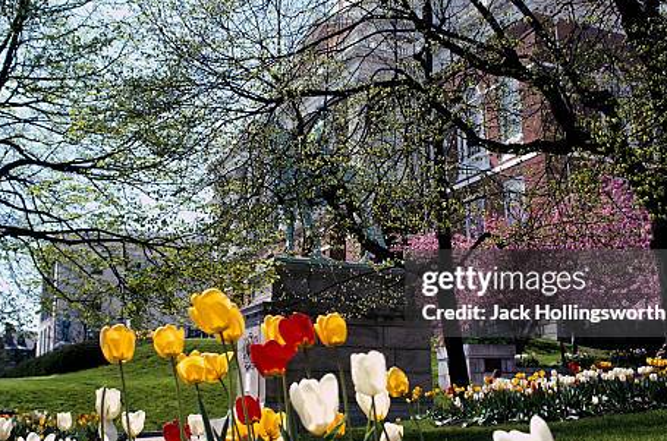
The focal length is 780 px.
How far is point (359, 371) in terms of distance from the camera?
155 cm

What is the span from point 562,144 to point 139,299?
6419 millimetres

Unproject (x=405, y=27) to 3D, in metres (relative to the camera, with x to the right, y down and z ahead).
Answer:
(1.33, -3.57, 14.31)

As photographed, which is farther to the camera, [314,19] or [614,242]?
[614,242]

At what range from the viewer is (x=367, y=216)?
12.9m

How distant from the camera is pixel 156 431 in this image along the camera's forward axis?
13.3 m

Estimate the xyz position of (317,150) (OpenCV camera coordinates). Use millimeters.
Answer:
(-236, -1026, 11330)

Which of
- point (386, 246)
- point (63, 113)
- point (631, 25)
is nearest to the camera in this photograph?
point (631, 25)

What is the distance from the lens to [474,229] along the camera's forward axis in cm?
2235

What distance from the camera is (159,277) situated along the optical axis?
1130cm

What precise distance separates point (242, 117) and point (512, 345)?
10.4m

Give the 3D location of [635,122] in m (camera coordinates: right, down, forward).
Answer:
(3.57, -1.16, 9.22)

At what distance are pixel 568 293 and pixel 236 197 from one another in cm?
1091

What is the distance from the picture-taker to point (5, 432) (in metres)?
2.75

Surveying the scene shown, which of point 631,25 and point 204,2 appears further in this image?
point 204,2

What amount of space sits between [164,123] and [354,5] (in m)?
3.19

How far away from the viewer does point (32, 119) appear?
12077 mm

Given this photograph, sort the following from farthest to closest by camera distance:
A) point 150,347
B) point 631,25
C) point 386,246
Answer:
point 150,347, point 386,246, point 631,25

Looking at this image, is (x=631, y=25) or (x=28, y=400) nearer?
(x=631, y=25)

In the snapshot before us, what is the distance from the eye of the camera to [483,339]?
75.5 feet

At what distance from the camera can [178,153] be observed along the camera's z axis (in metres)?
11.2

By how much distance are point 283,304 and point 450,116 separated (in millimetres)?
3931

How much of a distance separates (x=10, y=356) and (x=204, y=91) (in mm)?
31582
